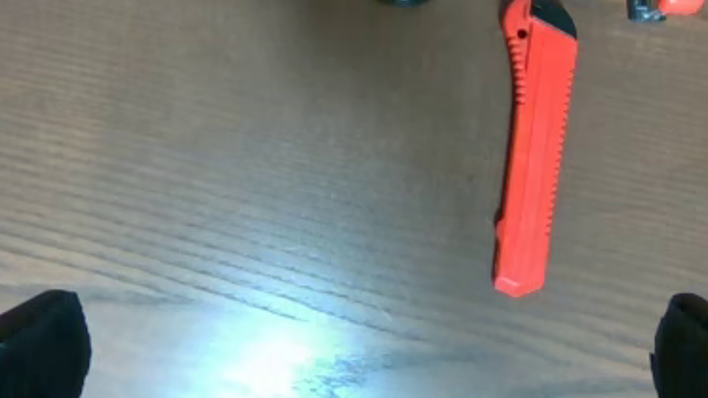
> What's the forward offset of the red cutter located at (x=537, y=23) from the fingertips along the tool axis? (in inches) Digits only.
8.8
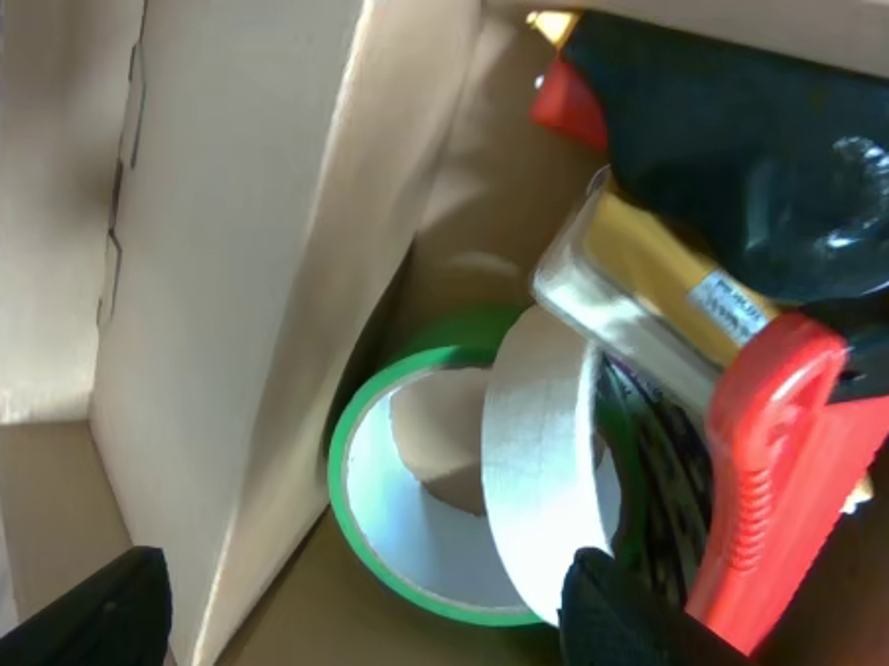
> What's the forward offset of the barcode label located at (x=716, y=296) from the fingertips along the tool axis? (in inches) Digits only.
2.2
